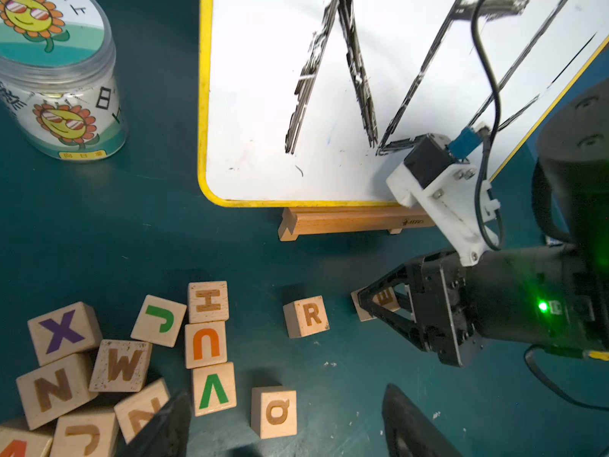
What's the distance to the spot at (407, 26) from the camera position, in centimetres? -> Roughly 17.7 centimetres from the viewpoint.
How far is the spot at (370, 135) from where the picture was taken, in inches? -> Close to 8.6 inches.
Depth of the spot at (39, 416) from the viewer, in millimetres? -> 126 millimetres from the camera.
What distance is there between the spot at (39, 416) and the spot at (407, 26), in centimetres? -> Close to 31.1 centimetres.
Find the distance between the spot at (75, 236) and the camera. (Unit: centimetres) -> 18.9 centimetres.
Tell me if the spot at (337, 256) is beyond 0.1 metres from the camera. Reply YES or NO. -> YES.
